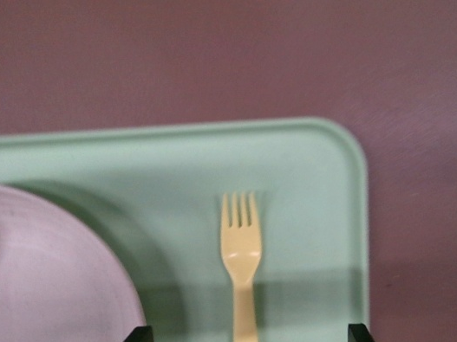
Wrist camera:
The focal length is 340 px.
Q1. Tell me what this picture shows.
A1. A yellow plastic fork lies on a pale green tray beside a round pinkish-purple item that is partly out of view.

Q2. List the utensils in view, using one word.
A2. Fork

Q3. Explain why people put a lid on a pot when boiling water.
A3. A lid traps heat and steam, so the water boils faster.

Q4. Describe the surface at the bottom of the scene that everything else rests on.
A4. It is a plain, smooth, reddish-brown surface.

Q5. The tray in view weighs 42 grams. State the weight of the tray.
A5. 42 grams

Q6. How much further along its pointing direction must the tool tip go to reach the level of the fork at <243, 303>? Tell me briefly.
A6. Still 5.5 cm.

